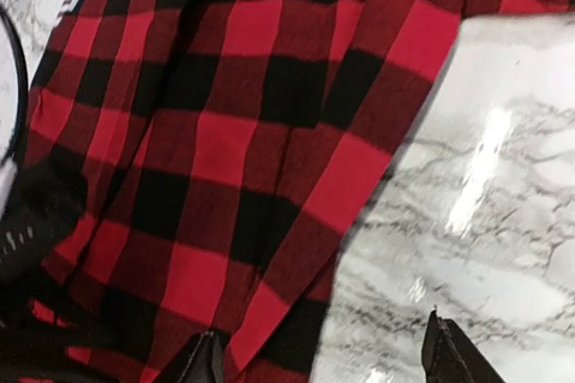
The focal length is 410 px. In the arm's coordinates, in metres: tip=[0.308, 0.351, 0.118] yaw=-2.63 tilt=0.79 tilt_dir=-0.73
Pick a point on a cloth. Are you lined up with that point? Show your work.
Cloth: pixel (255, 33)
Where the gripper would land if it went straight down: (380, 305)
Gap right in the image ≈ -0.067 m
Gap up in the image ≈ 0.159 m
Image right, in the arm's axes = (cos(yaw), sin(yaw)) = (cos(-2.63), sin(-2.63)) = (-0.872, -0.490)
Image up, in the arm's axes = (-sin(yaw), cos(yaw)) = (0.490, -0.872)
Move = gap right × image right + gap up × image up = -0.067 × (-0.872, -0.490) + 0.159 × (0.490, -0.872) = (0.136, -0.106) m
Target = tip + move = (0.308, 0.351) + (0.136, -0.106) = (0.444, 0.245) m
Length of the move = √(0.136² + (-0.106)²) = 0.172 m
Lined up (within 0.02 m)? 0.172 ≥ 0.02, so no
